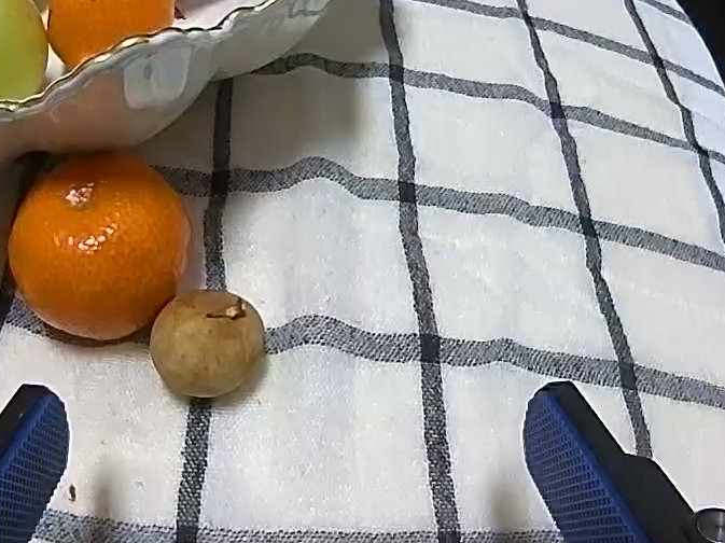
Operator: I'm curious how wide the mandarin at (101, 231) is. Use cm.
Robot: Roughly 4 centimeters.
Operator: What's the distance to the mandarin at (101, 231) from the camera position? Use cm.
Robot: 15 centimeters.
